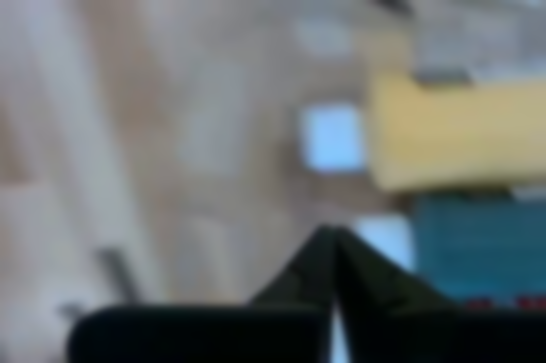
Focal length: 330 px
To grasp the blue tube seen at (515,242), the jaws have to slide right.
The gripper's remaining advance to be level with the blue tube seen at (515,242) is 3.8 centimetres.
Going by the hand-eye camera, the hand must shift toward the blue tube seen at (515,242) down.
